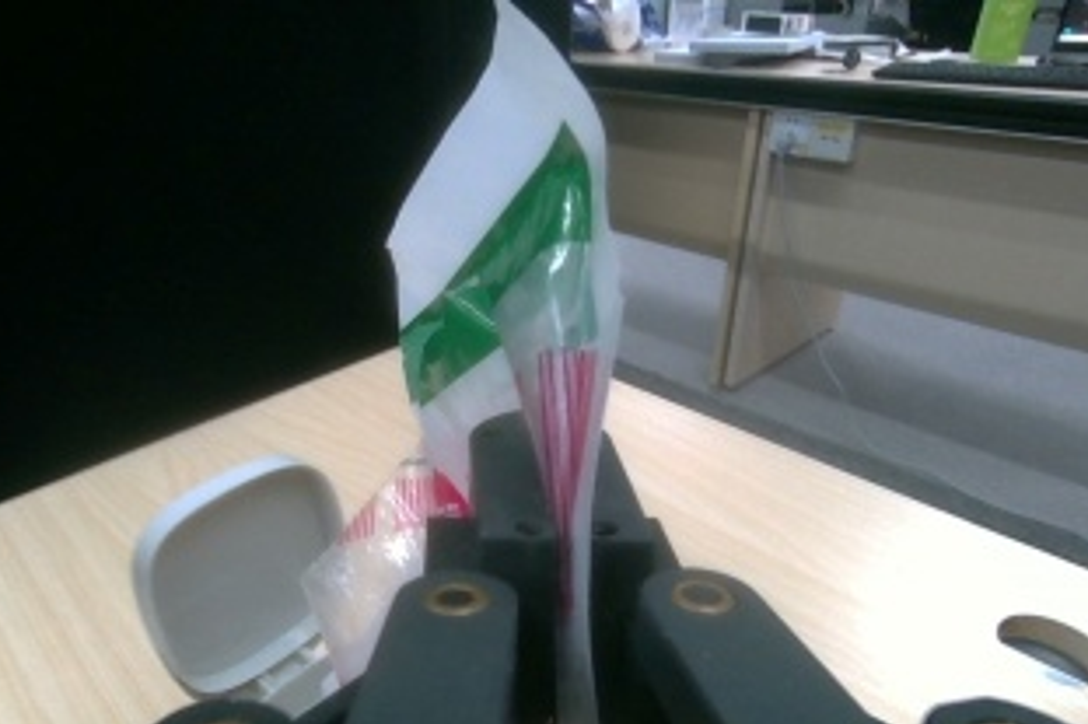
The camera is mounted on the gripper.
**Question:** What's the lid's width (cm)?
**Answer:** roughly 7.5 cm

